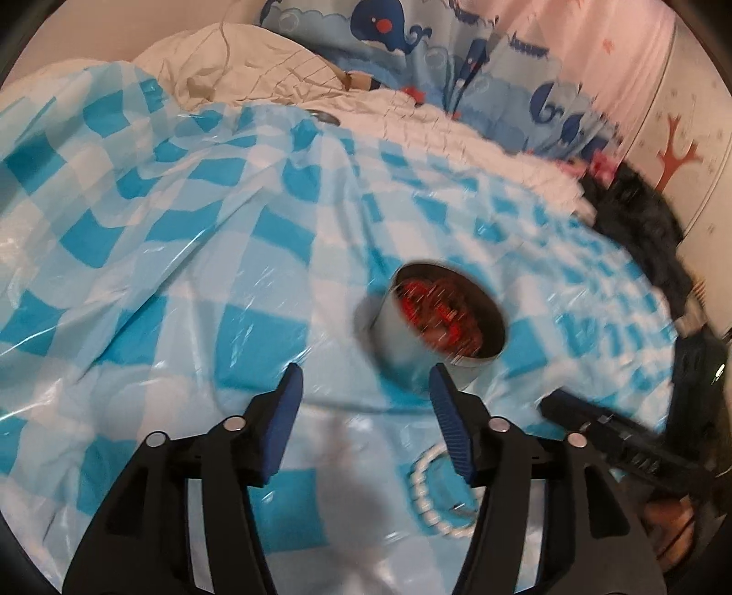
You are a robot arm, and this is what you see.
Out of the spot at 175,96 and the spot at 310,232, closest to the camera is the spot at 310,232.
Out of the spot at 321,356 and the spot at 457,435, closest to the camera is the spot at 457,435.
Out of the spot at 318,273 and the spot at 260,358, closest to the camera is the spot at 260,358.
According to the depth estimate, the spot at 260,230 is 0.200 m from the camera.
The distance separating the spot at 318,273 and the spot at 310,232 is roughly 0.051 m.
